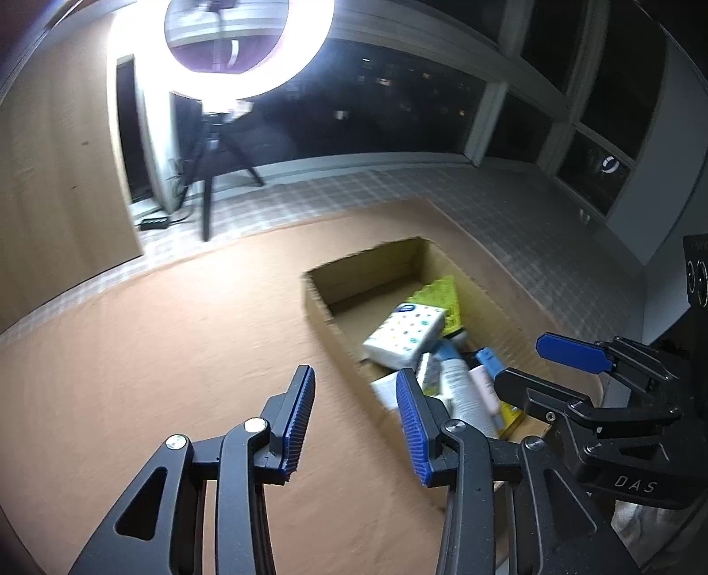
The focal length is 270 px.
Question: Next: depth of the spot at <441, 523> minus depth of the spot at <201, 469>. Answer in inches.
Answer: 4.6

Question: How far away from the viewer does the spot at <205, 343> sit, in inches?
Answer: 10.1

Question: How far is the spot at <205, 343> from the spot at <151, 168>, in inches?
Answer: 14.0

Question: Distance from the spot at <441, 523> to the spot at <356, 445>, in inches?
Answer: 4.4

